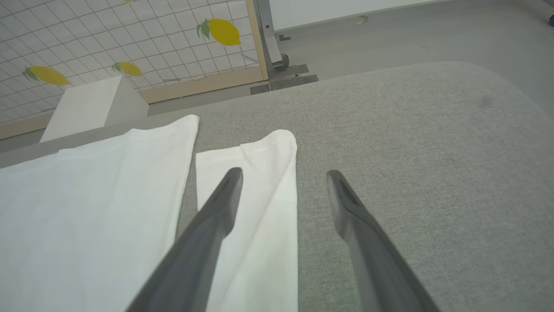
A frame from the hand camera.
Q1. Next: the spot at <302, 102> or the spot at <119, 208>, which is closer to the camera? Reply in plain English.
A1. The spot at <119, 208> is nearer the lens.

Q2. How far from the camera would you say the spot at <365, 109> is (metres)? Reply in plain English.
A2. About 0.230 m.

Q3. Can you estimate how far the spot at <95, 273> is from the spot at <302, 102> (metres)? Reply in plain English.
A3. About 0.254 m, straight-line.

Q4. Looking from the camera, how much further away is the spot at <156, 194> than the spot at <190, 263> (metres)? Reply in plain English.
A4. About 0.140 m further away.

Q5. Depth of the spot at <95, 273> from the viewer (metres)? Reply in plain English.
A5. About 0.169 m.

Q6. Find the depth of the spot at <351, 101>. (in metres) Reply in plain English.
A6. The spot at <351, 101> sits about 0.241 m away.

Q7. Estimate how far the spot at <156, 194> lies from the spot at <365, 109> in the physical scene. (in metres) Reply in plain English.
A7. Estimated: 0.229 m.

